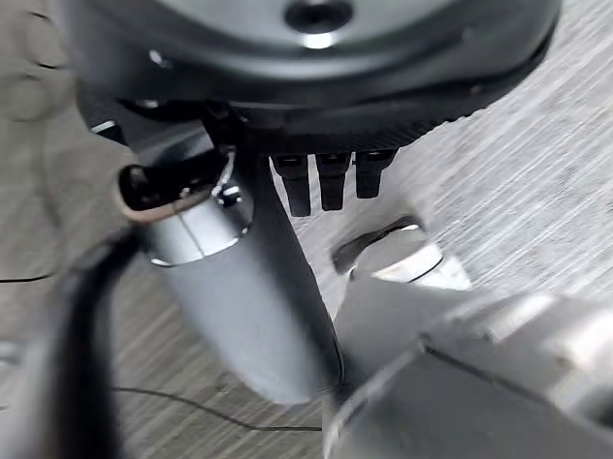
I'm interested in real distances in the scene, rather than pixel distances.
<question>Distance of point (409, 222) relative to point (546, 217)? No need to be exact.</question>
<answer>Estimated: 24cm.</answer>
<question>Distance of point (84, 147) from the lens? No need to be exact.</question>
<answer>About 62cm from the camera.</answer>
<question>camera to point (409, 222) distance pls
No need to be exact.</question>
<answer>Around 55cm.</answer>
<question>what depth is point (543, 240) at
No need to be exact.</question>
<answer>The depth is 53cm.</answer>
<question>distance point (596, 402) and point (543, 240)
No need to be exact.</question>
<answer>56cm</answer>
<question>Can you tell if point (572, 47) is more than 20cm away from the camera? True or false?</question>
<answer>true</answer>
